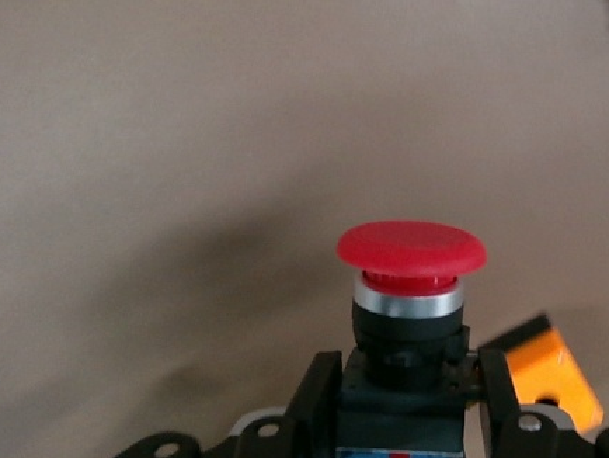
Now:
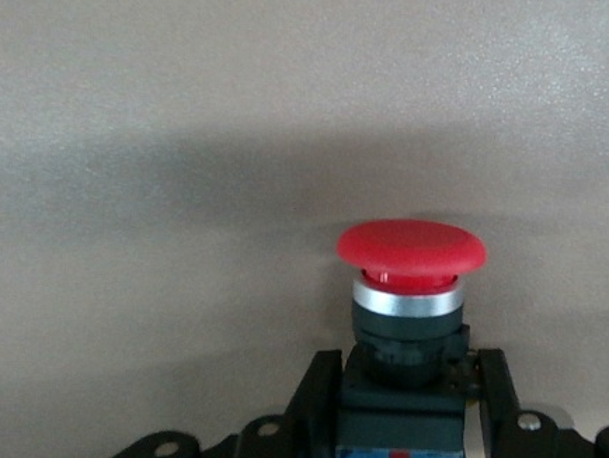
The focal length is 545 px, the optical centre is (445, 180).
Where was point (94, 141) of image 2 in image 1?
[380, 1]
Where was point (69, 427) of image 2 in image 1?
[398, 119]
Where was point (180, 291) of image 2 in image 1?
[427, 52]
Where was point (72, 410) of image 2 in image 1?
[398, 112]
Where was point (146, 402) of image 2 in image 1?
[425, 101]
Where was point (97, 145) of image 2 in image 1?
[381, 2]
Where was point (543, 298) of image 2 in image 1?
[567, 15]
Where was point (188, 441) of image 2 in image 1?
on the gripper
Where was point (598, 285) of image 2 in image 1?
[587, 4]
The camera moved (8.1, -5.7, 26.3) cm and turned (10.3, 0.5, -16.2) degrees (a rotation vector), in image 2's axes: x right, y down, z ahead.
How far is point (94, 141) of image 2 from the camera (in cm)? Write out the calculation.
Same point in image 1: (380, 1)
Lens distortion: small
Corrected for the turn = (380, 1) rotated by (-10.3, -0.5, 16.2) degrees = (415, 92)
Disparity in x = 415 - 94 = 321 px
Pixels from centre = 415 - 445 = -30 px
Depth = (focal length * move right - pixels from centre * move ahead) / disparity = (545 * 8.1 - (-30) * 26.3) / 321 = (4414.5 - (-789)) / 321 = 5203.5 / 321 = 16.2 cm
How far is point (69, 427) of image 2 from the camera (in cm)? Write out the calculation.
Same point in image 1: (398, 119)
Lens distortion: small
Corrected for the turn = (398, 119) rotated by (-10.3, -0.5, 16.2) degrees = (399, 205)
Disparity in x = 399 - 69 = 330 px
Pixels from centre = 399 - 445 = -46 px
Depth = (focal length * move right - pixels from centre * move ahead) / disparity = (545 * 8.1 - (-46) * 26.3) / 330 = (4414.5 - (-1209.8)) / 330 = 5624.3 / 330 = 17.0 cm
